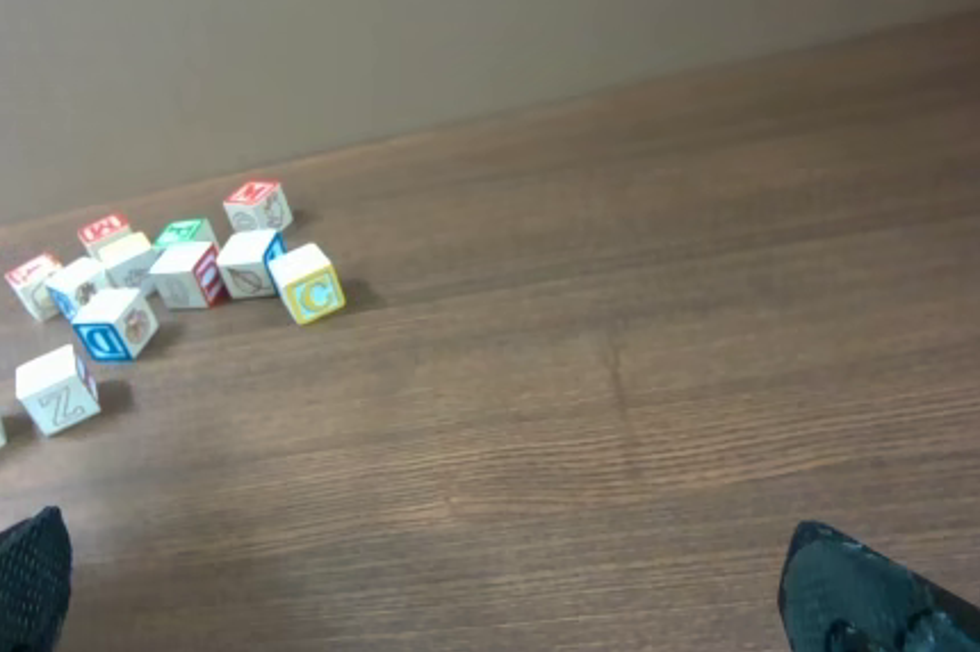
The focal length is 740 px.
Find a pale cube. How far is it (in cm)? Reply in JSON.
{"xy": [117, 322], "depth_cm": 41.2}
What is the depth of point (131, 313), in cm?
42.1
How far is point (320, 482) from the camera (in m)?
0.317
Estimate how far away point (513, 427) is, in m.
0.319
